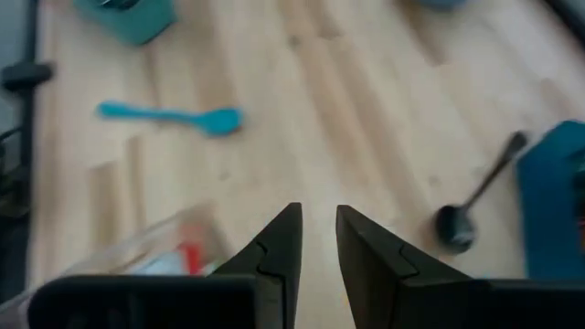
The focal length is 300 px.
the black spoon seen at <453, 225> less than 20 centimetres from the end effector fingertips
no
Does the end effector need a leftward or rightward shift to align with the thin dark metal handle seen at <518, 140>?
right
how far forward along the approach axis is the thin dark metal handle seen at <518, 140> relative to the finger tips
253 millimetres
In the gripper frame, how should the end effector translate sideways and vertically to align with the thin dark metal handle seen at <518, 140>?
right by 265 millimetres / down by 41 millimetres
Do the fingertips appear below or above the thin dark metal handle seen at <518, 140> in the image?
below
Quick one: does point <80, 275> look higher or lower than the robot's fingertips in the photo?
lower
